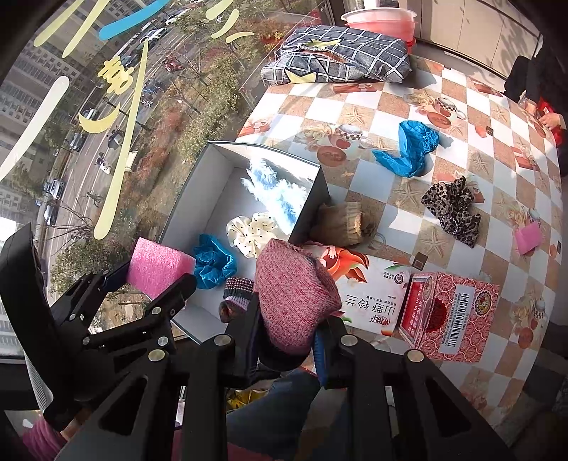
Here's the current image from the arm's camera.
(1) What's the straight distance from the surface at (424, 93) over to the surface at (256, 203)?
Solution: The Euclidean distance from the surface at (424, 93) to the surface at (256, 203) measures 43.0 cm.
(2) I'd like the distance from the camera to the surface at (457, 155).
Solution: The depth at the surface at (457, 155) is 28.2 cm.
(3) What's the z-distance of the surface at (256, 203) from the camera?
Solution: Looking through the camera, the surface at (256, 203) is about 37.9 cm away.
(4) What's the 3D distance the surface at (408, 252) to the surface at (354, 165)?
Solution: The surface at (408, 252) and the surface at (354, 165) are 16.6 cm apart.
(5) Which is nearer to the camera, would you say: the surface at (424, 93) or the surface at (353, 365)?
Solution: Out of the surface at (424, 93) and the surface at (353, 365), closest to the camera is the surface at (353, 365).
(6) distance from camera to the surface at (408, 252)?
Solution: Seen from the camera, the surface at (408, 252) lies at a depth of 29.2 cm.
